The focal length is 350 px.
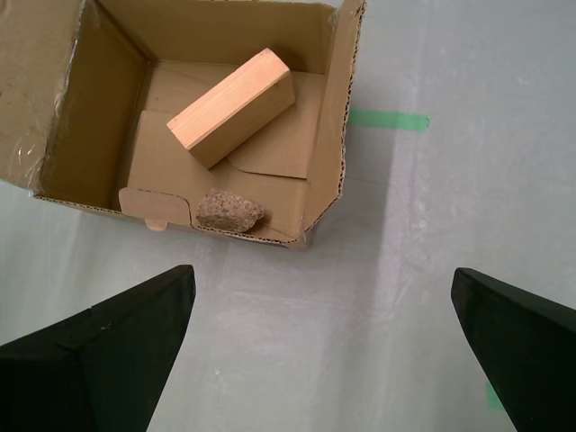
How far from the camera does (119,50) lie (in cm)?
37.8

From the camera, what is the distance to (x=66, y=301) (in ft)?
1.263

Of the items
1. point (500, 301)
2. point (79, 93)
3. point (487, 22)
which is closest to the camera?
point (500, 301)

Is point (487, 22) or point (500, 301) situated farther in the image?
point (487, 22)

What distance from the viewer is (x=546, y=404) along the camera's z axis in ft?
0.237

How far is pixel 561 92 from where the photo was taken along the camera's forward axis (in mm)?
372

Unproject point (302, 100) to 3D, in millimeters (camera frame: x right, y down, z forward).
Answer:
(11, -132, 392)

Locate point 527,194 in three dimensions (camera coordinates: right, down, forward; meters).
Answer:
(0.240, -0.023, 0.353)

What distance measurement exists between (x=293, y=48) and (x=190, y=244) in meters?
0.235

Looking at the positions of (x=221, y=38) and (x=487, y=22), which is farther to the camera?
(x=487, y=22)

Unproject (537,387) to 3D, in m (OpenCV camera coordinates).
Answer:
(0.053, 0.037, 0.074)

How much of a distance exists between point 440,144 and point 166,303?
1.167 ft

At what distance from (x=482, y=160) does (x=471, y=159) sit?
1.2cm

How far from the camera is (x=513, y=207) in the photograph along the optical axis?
1.155 feet

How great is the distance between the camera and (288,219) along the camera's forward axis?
37.1 cm

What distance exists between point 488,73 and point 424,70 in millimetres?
69

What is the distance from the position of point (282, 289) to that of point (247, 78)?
0.212 m

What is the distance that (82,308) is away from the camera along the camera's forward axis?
38.2 centimetres

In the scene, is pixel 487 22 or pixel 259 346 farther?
pixel 487 22

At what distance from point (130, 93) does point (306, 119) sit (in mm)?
209

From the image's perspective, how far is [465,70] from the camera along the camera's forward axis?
0.383 meters

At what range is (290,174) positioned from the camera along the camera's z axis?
0.377 m

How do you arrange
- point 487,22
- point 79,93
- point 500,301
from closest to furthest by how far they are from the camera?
point 500,301
point 79,93
point 487,22
